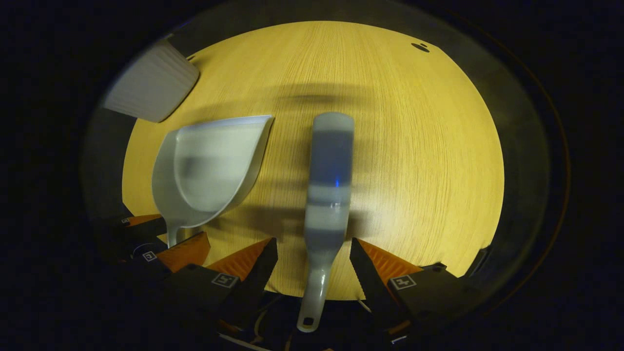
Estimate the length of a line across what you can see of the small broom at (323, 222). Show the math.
Real size ≈ 4.0 cm
Opposite edges: (304, 221), (347, 224)
Apparent size = √((347 - 304)² + (224 - 221)²) = 43 px
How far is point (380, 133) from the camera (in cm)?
17.0
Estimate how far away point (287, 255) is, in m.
0.18
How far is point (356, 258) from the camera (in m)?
0.12
